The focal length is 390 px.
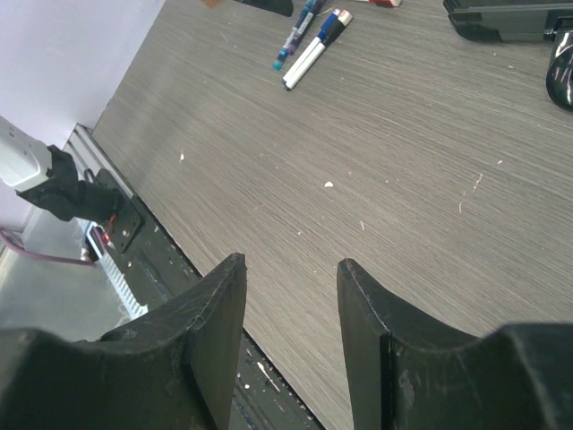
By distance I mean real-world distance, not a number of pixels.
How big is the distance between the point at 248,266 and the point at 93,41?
2.122ft

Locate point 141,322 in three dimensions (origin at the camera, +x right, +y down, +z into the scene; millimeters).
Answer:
(-32, 23, 85)

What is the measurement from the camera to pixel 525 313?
0.289 m

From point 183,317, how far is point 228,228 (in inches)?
16.58

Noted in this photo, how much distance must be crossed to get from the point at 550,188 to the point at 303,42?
0.349m

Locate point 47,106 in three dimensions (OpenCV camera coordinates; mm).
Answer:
(-501, -228, 820)

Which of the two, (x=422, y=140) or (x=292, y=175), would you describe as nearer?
(x=422, y=140)

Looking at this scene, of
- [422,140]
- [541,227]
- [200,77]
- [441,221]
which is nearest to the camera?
[541,227]

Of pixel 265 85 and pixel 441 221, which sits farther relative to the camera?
pixel 265 85

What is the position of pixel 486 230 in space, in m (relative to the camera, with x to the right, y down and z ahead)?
(0.169, 0.013, 0.321)

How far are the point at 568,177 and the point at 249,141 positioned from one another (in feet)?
1.189

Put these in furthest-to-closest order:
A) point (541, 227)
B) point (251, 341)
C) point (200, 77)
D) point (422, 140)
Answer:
point (200, 77), point (251, 341), point (422, 140), point (541, 227)

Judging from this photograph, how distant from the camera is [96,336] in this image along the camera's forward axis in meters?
0.618

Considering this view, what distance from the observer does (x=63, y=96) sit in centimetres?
82.9

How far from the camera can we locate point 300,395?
1.262ft

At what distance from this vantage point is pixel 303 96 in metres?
0.487

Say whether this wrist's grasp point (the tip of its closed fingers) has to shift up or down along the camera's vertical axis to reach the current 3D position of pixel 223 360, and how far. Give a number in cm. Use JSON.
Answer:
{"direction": "down", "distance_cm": 1.8}

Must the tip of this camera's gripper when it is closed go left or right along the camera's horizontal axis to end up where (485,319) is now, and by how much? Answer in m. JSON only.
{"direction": "right", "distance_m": 0.159}

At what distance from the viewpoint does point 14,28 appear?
724 millimetres

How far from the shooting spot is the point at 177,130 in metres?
0.634

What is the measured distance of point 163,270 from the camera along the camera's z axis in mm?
561

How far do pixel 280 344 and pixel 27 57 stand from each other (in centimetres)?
74.7

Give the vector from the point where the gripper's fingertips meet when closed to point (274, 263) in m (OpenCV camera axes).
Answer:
(-0.015, 0.036, 0.297)

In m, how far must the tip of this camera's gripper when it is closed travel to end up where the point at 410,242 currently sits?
0.237

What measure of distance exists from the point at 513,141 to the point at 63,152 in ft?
1.949

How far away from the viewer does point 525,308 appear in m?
0.290

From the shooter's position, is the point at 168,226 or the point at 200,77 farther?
the point at 200,77
